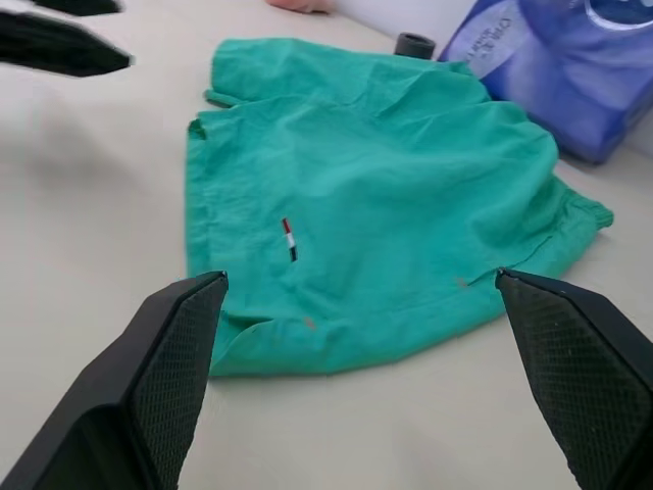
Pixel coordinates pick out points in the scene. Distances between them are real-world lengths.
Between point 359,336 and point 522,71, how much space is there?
0.427 meters

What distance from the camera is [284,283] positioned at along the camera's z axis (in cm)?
22.0

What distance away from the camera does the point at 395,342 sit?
0.680 feet

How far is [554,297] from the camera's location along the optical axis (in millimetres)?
79

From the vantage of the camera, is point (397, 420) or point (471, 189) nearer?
point (397, 420)

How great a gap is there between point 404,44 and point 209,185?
1.588 ft

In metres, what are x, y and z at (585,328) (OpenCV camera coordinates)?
(0.045, 0.014, 0.069)

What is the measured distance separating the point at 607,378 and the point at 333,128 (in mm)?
319

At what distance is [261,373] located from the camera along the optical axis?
0.585 ft

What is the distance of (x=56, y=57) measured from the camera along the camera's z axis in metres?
0.250

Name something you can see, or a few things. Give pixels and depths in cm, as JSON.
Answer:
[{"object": "small dark label", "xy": [288, 240], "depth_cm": 24.4}]

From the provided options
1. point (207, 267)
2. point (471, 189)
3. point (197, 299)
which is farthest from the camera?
point (471, 189)

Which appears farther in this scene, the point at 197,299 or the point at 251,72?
the point at 251,72

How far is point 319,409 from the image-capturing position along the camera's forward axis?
0.172 m

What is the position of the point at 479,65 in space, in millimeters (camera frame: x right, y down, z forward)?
(196, -224, 501)

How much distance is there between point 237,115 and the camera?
1.108 feet

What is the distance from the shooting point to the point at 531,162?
33.4 centimetres

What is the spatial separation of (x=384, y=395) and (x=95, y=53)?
273mm
